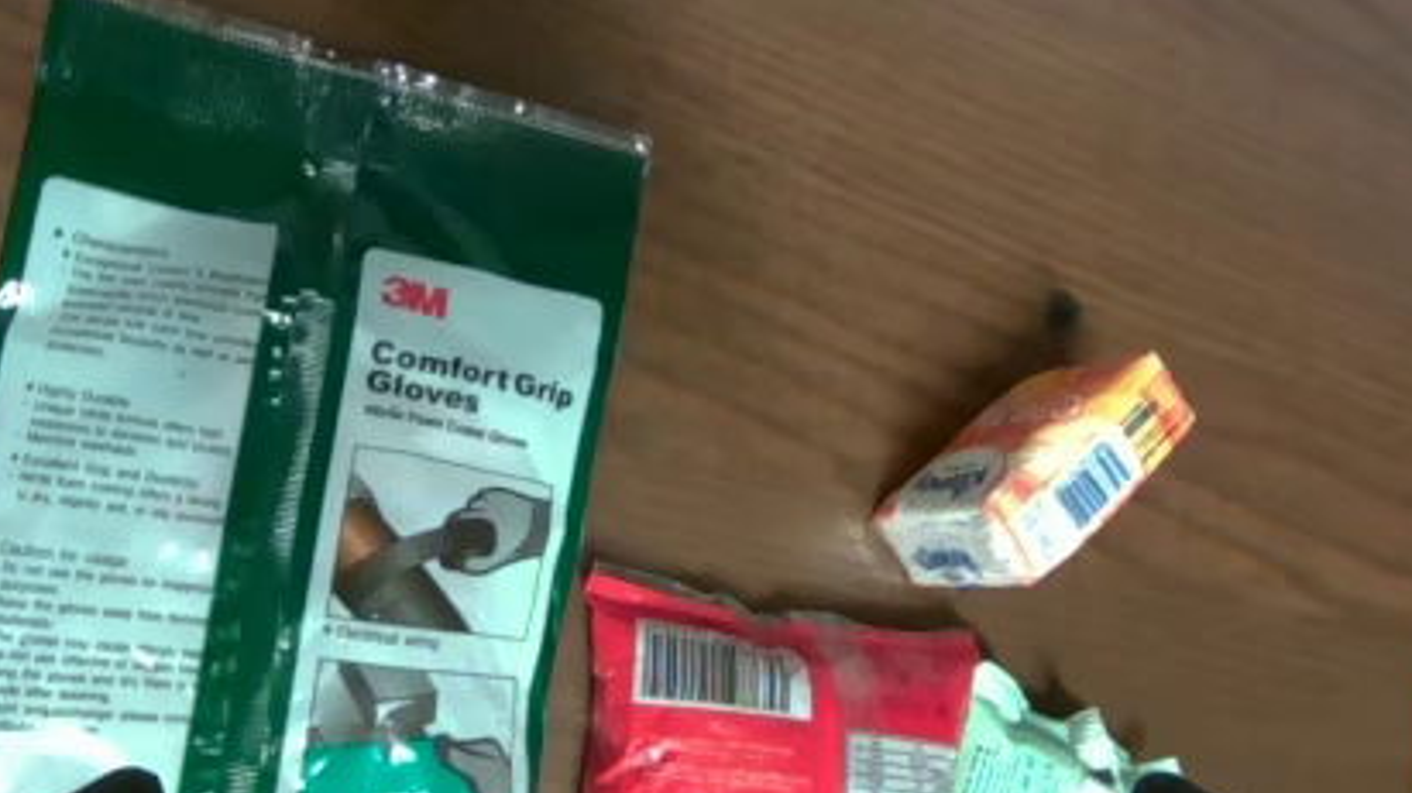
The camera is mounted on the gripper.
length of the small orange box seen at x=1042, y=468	3.4 in
